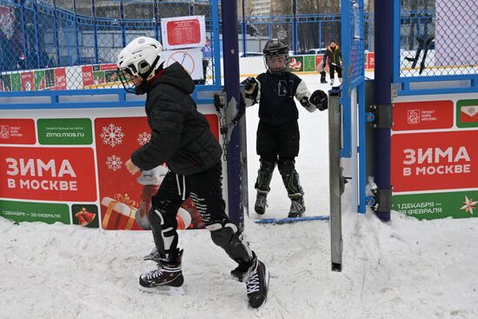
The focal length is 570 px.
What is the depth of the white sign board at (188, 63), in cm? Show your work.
Opposite edges: (164, 64), (202, 64)
Actual size ≈ 28.9 cm
Size in the image = 202 − 164 = 38 px
Depth = focal length × actual size ÷ size in the image = 570 × 28.9 ÷ 38 = 433.5 cm
